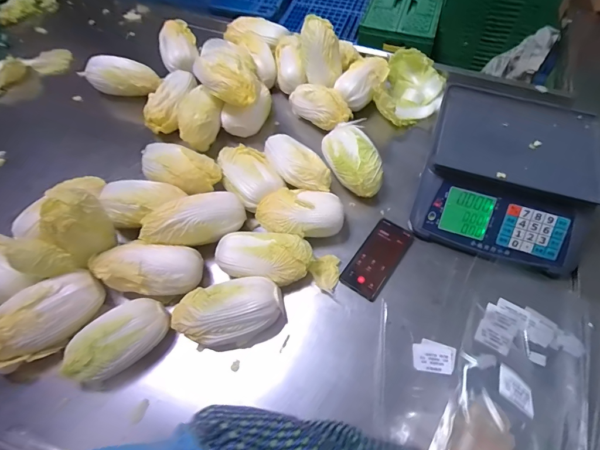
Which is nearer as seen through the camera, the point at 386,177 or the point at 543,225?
the point at 543,225

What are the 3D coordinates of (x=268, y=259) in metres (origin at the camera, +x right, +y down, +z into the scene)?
(-0.054, 0.061, 0.625)

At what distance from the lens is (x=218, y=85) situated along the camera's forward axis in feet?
2.504

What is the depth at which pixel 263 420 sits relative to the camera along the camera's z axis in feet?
1.173

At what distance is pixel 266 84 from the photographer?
3.113 ft

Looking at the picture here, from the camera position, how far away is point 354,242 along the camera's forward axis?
0.718m

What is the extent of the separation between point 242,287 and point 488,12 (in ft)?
6.601

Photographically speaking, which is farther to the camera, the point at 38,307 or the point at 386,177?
the point at 386,177

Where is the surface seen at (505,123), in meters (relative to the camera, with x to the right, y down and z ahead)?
(0.434, -0.215, 0.692)

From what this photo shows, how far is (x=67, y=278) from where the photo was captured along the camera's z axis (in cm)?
62.0

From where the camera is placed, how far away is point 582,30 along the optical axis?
3.686 feet

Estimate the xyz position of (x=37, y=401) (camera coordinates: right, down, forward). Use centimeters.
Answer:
(-41.3, 28.0, 59.7)

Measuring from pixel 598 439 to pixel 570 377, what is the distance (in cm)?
9.0

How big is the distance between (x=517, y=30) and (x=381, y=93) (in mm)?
1578

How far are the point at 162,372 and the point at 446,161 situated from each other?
25.65 inches

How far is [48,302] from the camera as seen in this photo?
23.37 inches

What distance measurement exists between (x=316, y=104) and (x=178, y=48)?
0.417m

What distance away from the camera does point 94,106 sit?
1034mm

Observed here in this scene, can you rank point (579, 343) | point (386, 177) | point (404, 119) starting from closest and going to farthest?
point (579, 343)
point (386, 177)
point (404, 119)

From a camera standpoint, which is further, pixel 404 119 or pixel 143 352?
pixel 404 119

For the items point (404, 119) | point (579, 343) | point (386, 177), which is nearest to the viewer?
point (579, 343)

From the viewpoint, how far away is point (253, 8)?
8.115 ft

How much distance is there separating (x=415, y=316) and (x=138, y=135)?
0.935 meters
